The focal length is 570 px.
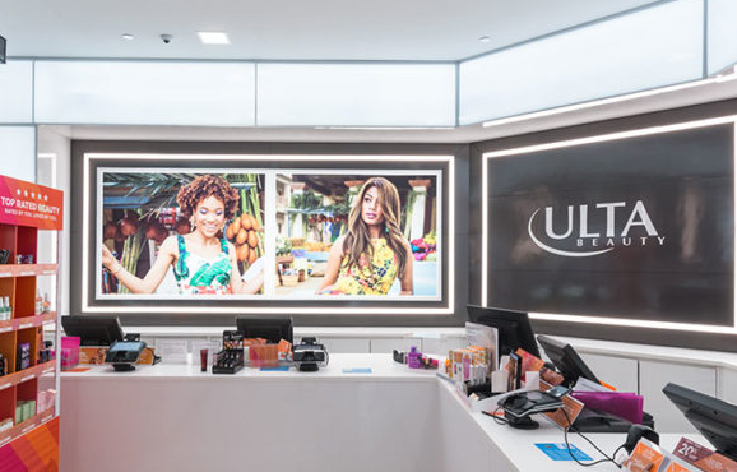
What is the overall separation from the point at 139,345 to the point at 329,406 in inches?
53.7

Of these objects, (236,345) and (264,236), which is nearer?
(236,345)

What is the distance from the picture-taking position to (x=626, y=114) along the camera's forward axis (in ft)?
17.1

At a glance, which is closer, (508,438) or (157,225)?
(508,438)

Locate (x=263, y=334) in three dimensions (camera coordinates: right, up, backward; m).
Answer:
(-0.77, -0.72, -4.04)

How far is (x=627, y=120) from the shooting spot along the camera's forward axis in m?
5.29

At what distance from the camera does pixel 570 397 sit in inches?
97.9

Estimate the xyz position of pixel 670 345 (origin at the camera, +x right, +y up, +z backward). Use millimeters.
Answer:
(2581, -947, -5015)

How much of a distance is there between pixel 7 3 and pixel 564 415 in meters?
4.56

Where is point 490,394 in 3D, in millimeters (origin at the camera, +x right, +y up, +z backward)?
(626, -830, -2971)

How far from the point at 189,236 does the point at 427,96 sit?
289cm

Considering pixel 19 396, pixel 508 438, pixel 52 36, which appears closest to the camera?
pixel 508 438

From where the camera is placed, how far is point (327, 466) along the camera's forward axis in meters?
3.65

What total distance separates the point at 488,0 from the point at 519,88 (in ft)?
3.49

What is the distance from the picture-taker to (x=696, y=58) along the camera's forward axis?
162 inches

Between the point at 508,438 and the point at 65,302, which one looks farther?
the point at 65,302

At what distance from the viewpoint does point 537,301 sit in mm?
5729

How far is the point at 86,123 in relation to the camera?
5223mm

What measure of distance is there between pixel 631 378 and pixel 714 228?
1403mm

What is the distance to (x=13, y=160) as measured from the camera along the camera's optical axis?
521 centimetres

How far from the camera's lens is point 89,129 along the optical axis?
5480mm

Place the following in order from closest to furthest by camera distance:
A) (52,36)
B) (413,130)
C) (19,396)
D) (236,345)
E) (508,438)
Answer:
(508,438), (19,396), (236,345), (52,36), (413,130)

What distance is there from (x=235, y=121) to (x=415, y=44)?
179 centimetres
